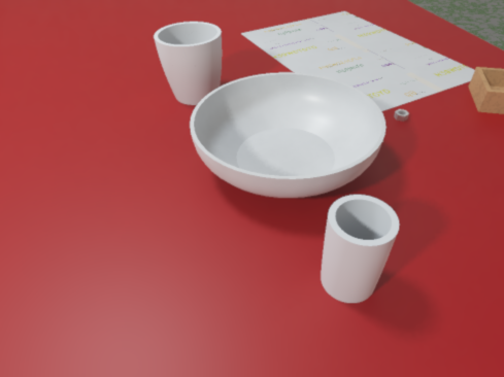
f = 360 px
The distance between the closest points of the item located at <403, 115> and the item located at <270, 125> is 6.5 cm.
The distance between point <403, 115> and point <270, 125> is 14.5 cm.
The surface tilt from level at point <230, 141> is 28 degrees.
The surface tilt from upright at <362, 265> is 1 degree.
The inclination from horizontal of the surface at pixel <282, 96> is 57 degrees.
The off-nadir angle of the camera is 47 degrees.
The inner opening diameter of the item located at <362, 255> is 3.2 cm.
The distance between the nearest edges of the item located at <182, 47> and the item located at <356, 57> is 10.5 cm.
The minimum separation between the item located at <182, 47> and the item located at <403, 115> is 20.3 cm.
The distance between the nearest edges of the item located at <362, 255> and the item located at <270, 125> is 3.6 cm.
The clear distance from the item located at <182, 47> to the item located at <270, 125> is 4.9 cm.
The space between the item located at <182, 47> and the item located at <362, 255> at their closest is 24.7 cm.
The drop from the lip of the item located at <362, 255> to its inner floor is 6.0 cm.
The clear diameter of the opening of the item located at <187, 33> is 6.5 cm.
